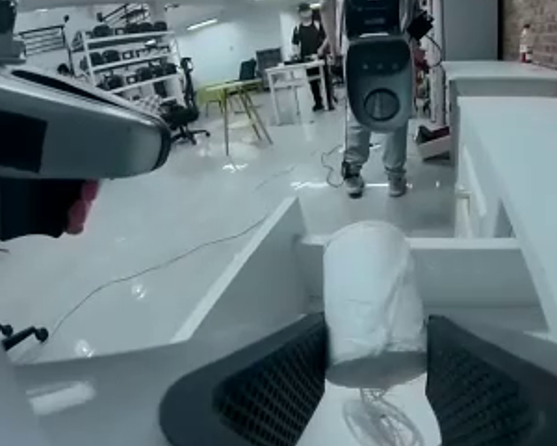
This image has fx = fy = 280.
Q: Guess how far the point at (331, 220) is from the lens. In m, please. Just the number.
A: 1.611
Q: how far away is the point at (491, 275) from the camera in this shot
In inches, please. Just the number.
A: 7.8
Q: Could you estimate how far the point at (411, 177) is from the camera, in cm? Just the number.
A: 177.8
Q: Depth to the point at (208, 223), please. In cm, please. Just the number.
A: 194.9
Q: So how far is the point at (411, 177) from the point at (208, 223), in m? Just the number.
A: 1.414
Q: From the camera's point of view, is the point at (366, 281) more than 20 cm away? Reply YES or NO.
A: NO
